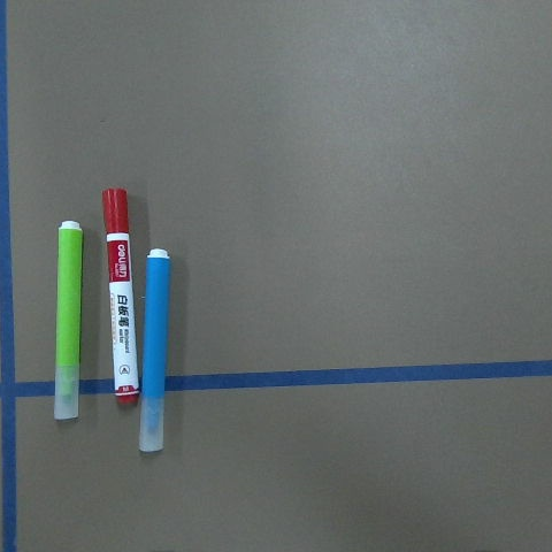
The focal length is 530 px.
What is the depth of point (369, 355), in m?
0.356
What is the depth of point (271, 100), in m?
0.371
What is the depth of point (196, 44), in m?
0.377
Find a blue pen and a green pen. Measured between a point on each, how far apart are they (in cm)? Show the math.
Blue pen: pixel (158, 261), depth ~ 35.5 cm
Green pen: pixel (69, 232), depth ~ 36.2 cm
Gap in the image plane ~ 6.5 cm
Depth gap = 36.2 - 35.5 = 0.7 cm
Total distance = sqrt(gap in the image plane**2 + depth gap**2) = sqrt(6.5**2 + 0.7**2) = 6.5 cm
